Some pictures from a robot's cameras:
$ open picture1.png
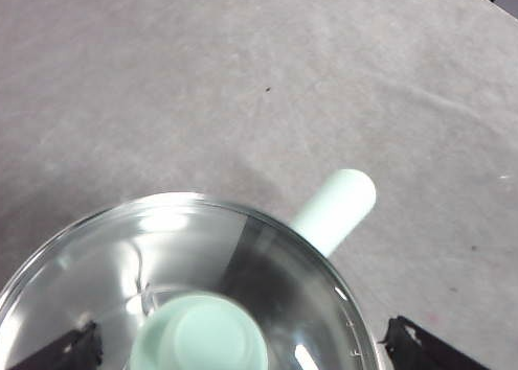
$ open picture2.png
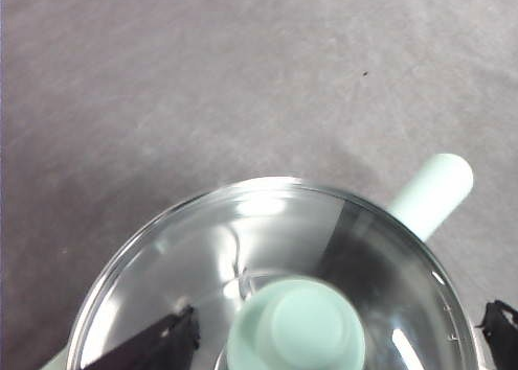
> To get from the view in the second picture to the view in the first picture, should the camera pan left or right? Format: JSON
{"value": "right"}
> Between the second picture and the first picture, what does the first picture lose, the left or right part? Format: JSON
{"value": "left"}
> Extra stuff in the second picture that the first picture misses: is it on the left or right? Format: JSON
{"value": "left"}
